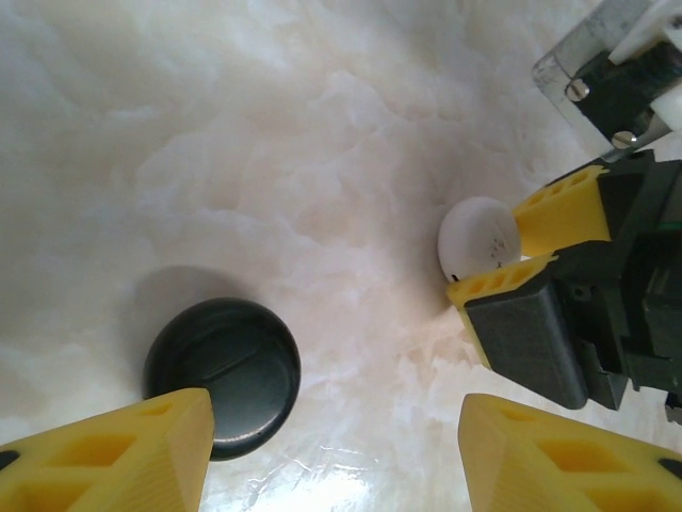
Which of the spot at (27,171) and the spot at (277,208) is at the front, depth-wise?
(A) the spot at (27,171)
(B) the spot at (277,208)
(A)
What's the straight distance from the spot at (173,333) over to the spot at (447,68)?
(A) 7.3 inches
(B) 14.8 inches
(A)
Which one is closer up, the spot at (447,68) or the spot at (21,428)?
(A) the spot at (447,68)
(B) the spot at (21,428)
(B)
